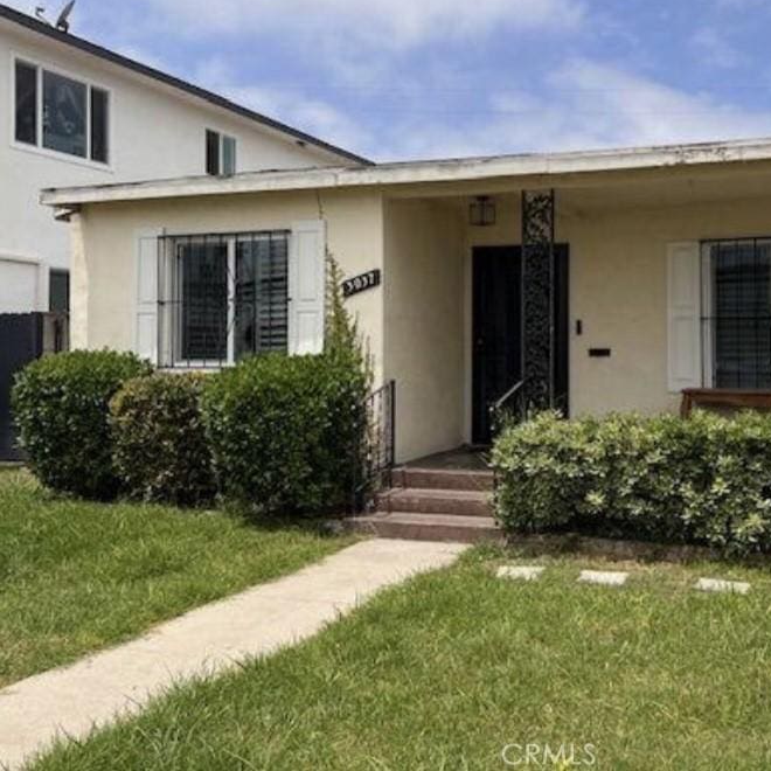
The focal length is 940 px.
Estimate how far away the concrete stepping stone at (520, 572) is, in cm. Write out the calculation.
Edge pixels: (496, 572), (542, 573)
Real size ≈ 29.8 cm
Apparent size = √((542 - 496)² + (573 - 572)²) = 46 px
Distance = focal length × real size / apparent size = 940 × 29.8 / 46 = 609.0 cm
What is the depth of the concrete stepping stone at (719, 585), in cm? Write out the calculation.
Edge pixels: (694, 584), (750, 589)
Real size ≈ 33.9 cm
Apparent size = √((750 - 694)² + (589 - 584)²) = 56 px
Distance = focal length × real size / apparent size = 940 × 33.9 / 56 = 569.0 cm
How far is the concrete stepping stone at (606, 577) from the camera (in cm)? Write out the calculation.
Edge pixels: (578, 577), (627, 579)
Real size ≈ 30.7 cm
Apparent size = √((627 - 578)² + (579 - 577)²) = 49 px
Distance = focal length × real size / apparent size = 940 × 30.7 / 49 = 588.9 cm
